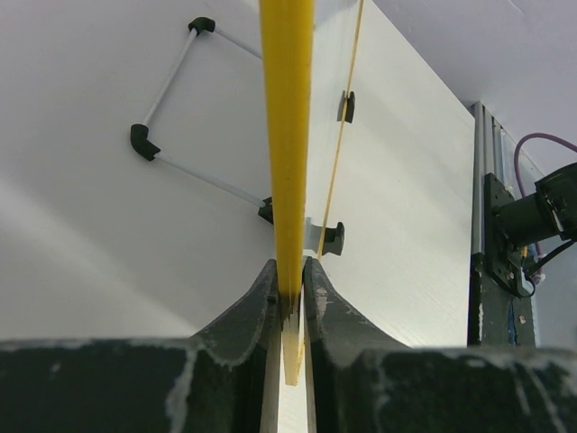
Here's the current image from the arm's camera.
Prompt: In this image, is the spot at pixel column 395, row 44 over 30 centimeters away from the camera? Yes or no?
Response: yes

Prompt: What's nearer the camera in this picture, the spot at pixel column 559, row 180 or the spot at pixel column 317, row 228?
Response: spot at pixel column 317, row 228

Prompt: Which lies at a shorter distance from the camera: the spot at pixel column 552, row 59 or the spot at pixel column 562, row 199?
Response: spot at pixel column 562, row 199

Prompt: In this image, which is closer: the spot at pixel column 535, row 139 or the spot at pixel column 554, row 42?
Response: spot at pixel column 554, row 42

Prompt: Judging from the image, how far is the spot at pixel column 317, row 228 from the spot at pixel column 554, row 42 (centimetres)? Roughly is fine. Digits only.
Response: 60

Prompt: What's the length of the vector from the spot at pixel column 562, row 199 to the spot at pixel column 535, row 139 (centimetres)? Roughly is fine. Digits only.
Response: 37

